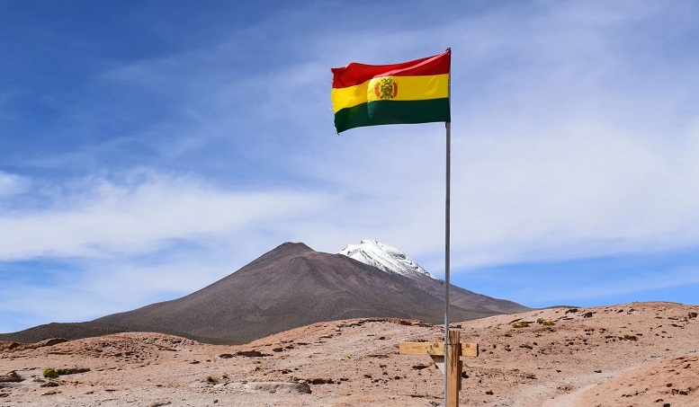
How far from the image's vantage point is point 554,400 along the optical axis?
24.2 meters

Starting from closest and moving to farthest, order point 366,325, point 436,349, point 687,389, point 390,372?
point 436,349
point 687,389
point 390,372
point 366,325

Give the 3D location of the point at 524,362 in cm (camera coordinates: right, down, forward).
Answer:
(807, 736, 3312)

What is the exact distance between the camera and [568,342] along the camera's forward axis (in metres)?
36.3

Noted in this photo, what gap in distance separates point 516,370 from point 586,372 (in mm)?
3596

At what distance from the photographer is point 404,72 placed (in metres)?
15.5

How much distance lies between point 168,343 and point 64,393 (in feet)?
63.3

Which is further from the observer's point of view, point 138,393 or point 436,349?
point 138,393

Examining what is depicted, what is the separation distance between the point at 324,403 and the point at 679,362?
34.6 feet

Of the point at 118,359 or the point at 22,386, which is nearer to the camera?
the point at 22,386

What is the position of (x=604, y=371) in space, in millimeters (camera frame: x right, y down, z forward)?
(11441, 7560, 32188)

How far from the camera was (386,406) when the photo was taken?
2078 cm

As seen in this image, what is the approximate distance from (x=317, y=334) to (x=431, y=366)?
13.8 metres

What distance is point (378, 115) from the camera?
615 inches

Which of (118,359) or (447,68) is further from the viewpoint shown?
(118,359)

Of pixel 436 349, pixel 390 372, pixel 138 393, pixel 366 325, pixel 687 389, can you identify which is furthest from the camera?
pixel 366 325

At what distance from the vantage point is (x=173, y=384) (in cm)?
2883

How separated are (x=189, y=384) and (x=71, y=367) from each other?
10461 mm

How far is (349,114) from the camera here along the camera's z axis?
1620 cm

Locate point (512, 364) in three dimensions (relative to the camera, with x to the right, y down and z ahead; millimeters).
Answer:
(7453, 7370, 32781)

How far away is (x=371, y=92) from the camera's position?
1577 centimetres

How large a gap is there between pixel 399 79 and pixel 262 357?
24.9m

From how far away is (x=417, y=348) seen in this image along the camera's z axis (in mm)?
15344
